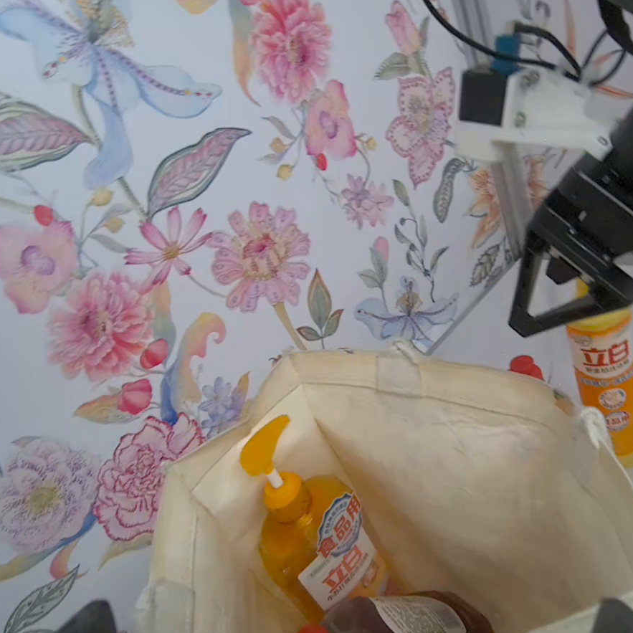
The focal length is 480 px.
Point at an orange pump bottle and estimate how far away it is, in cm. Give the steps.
Position in the image: (322, 555)
Edges: (260, 538), (354, 492)
Apparent size = sqrt((354 - 260)^2 + (538 - 492)^2) = 105 px
Real size ≈ 8.1 cm
Distance from the camera = focal length * real size / apparent size = 480 * 8.1 / 105 = 37.0 cm
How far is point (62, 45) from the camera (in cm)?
47.2
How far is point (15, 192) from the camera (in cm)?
47.0
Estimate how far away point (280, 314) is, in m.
0.688
